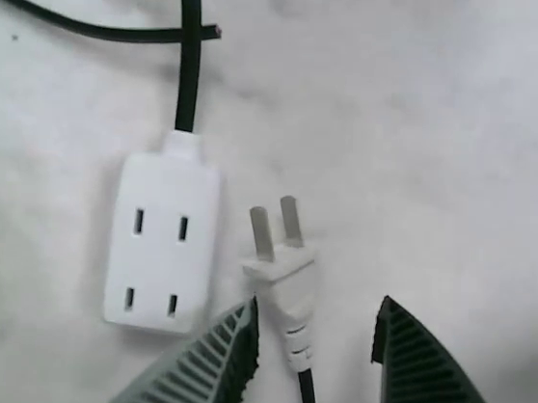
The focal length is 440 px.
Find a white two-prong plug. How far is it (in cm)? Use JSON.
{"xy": [282, 270], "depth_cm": 13.7}
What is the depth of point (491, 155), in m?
0.140
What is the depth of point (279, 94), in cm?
13.5
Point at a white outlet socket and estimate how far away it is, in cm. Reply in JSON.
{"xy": [161, 241], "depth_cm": 13.6}
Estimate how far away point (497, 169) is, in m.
0.140
